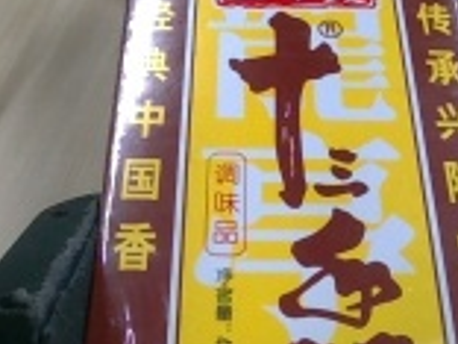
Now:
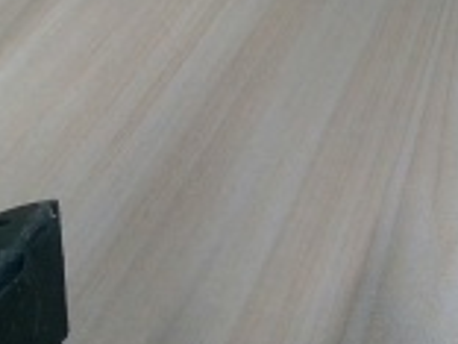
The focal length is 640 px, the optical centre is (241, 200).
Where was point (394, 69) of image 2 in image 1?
hidden
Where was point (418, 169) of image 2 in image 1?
out of view
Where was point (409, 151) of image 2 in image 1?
out of view
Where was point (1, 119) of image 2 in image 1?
out of view
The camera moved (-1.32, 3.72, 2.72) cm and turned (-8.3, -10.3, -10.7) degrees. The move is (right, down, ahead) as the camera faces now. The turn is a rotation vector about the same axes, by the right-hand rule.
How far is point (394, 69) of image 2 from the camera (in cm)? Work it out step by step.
Match in image 1: hidden, so can't triangulate
Depth ≈ 17.6 cm
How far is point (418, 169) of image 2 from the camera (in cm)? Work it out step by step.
Match in image 1: out of view, so can't triangulate
Depth ≈ 16.0 cm
